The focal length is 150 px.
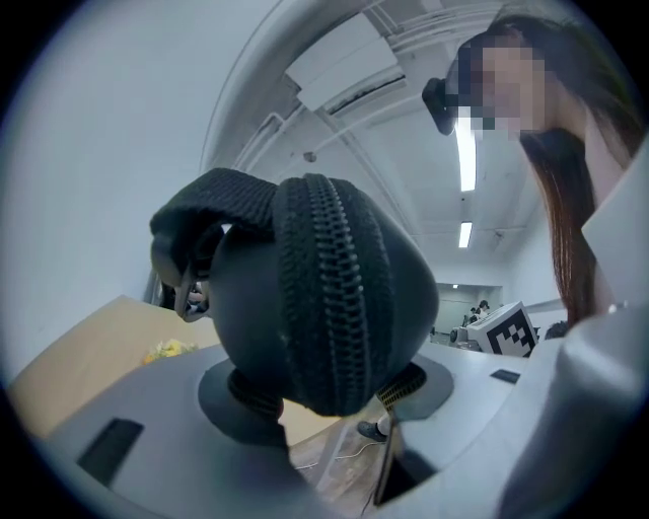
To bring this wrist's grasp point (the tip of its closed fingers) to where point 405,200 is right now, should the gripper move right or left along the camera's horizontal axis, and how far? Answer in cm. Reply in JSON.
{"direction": "right", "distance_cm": 172.1}

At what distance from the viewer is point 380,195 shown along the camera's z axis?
10.419ft

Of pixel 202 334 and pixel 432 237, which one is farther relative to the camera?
pixel 432 237

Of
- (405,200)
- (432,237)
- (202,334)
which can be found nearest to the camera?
(202,334)

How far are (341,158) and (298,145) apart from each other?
0.84 metres

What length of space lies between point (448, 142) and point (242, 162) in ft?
10.38

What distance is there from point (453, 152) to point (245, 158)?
3191 mm

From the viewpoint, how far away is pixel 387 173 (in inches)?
100.99

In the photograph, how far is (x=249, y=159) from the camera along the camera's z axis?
6.820ft

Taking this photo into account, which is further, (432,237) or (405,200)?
(432,237)

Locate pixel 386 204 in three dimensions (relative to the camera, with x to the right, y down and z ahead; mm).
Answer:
(1418, -1221, 3325)

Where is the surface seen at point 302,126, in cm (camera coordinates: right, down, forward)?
(-38.3, -217.0, 207.9)

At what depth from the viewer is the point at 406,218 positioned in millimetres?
3573

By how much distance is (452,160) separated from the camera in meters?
1.77

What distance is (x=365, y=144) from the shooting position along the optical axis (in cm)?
214.1

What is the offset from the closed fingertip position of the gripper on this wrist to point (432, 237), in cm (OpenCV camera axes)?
(302.1, -59.2, 372.3)

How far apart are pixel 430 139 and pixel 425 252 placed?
12.569 ft

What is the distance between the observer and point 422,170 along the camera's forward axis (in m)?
2.21

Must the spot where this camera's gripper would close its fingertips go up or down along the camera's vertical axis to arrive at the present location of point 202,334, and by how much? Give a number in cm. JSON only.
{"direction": "down", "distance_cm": 35.1}

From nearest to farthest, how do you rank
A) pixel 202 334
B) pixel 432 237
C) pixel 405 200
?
pixel 202 334 < pixel 405 200 < pixel 432 237

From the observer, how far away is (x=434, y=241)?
396.3 centimetres

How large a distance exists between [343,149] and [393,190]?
131.9 cm

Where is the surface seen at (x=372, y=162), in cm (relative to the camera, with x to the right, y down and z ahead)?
(83.6, -168.2, 242.9)

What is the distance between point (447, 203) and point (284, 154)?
3.52 m

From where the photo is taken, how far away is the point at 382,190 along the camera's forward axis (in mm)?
2887
